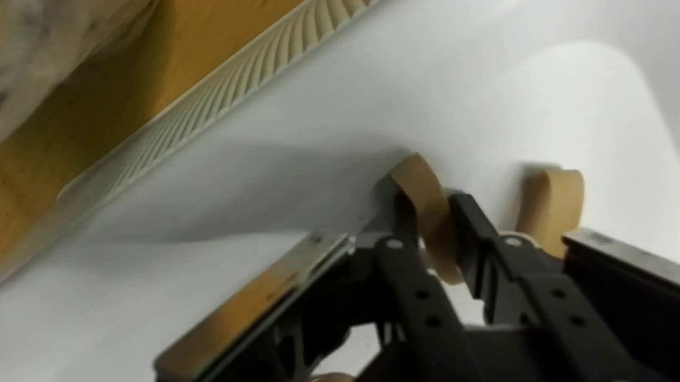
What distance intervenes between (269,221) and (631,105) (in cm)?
13.5

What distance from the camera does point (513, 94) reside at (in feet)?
0.494

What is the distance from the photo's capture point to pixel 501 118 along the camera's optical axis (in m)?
0.155

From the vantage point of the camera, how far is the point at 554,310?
0.296ft

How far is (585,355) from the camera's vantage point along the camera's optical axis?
0.254ft

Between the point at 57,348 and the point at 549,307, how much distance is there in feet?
0.648

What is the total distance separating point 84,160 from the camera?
331 mm

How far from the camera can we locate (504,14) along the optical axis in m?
0.139

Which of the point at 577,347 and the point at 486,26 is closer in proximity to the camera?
the point at 577,347

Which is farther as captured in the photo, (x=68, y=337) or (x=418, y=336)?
(x=68, y=337)

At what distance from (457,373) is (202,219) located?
0.121 meters

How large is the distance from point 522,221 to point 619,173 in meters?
0.039

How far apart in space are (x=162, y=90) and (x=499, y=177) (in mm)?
238

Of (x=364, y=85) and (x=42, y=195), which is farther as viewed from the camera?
(x=42, y=195)

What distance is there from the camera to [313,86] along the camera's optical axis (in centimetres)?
14.8

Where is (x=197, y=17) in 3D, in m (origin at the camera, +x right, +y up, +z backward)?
(-0.090, 0.110, -0.289)

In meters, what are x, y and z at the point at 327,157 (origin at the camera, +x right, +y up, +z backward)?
(-0.005, 0.012, -0.160)

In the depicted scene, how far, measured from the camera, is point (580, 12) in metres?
0.138

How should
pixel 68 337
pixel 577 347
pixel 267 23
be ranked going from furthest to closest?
pixel 267 23 > pixel 68 337 > pixel 577 347

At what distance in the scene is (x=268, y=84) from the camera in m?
0.150

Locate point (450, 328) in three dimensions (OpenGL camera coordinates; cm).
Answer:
(2.1, -2.6, -8.7)

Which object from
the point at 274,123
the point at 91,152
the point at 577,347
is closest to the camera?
the point at 577,347
